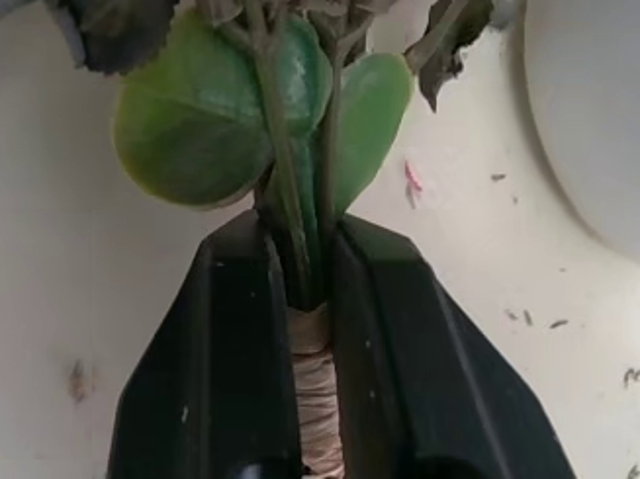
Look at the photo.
point (x=282, y=130) distance to camera	9.3 centimetres.
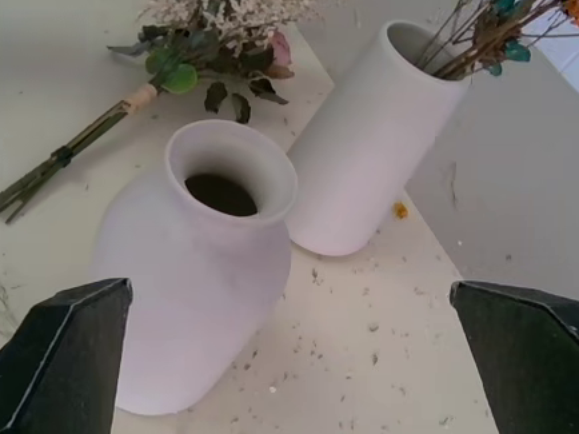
point (x=152, y=188) distance to camera	18.3 centimetres.
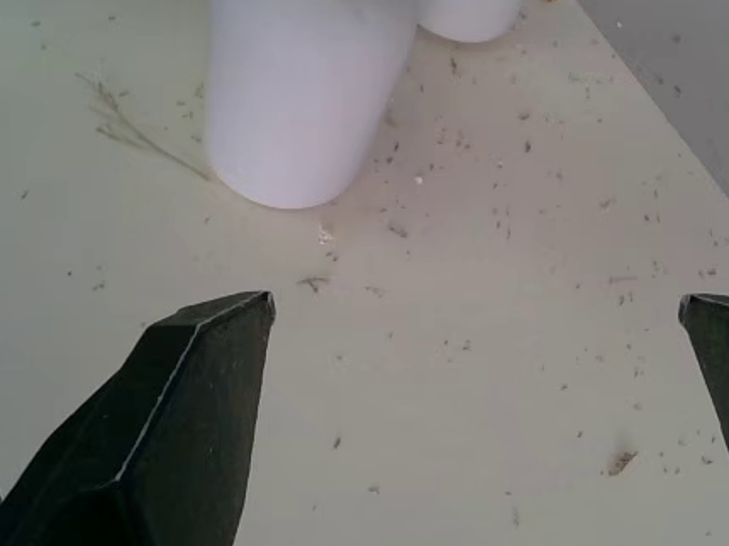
point (x=512, y=77) distance to camera	40.1 centimetres.
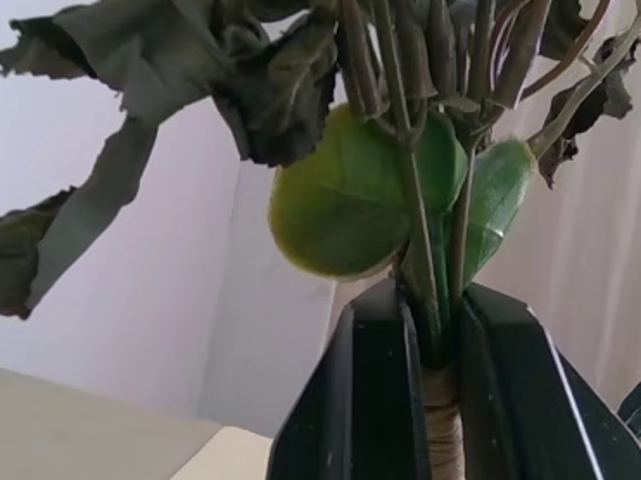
point (x=31, y=30) distance to camera	8.2 centimetres.
